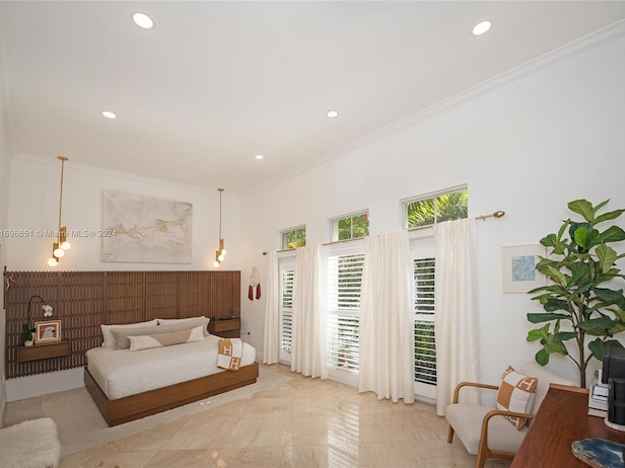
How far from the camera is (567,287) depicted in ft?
8.16

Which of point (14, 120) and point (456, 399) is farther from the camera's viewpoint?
point (14, 120)

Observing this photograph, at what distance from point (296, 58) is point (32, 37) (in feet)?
6.71

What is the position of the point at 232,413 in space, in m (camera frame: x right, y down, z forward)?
(-0.92, 2.08, 3.85)

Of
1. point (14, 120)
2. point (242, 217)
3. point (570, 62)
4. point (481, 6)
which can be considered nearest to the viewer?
point (481, 6)

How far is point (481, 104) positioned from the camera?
11.5 ft

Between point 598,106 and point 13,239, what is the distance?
23.0 feet

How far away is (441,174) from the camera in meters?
3.81

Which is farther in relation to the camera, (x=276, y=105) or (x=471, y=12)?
(x=276, y=105)

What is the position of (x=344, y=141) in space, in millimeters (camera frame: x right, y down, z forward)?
(445, -1296, 4673)

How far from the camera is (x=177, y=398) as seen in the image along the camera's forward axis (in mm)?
4073

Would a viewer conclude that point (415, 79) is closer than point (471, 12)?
No

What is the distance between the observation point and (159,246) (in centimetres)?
608

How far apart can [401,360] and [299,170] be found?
3.37 meters

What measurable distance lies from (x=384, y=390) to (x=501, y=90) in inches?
141

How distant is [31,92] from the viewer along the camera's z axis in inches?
130

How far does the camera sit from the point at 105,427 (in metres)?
3.56

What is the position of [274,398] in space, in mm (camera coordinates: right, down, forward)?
(-489, 2113, 4288)

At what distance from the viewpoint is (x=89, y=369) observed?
462 centimetres

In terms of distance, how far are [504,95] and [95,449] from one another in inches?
204

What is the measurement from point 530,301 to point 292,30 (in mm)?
3086

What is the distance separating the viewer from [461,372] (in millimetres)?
3380

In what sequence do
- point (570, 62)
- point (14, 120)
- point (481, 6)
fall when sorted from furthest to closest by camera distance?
1. point (14, 120)
2. point (570, 62)
3. point (481, 6)
